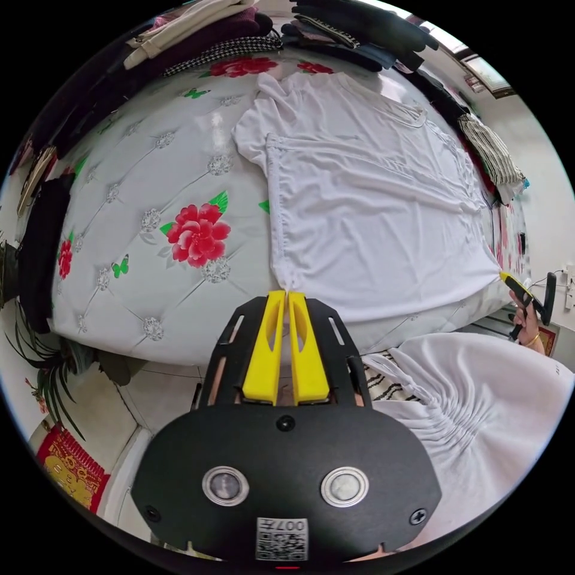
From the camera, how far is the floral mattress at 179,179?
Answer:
around 0.165 m
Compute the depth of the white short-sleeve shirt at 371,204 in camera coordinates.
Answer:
around 0.201 m
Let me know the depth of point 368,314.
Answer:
around 0.216 m
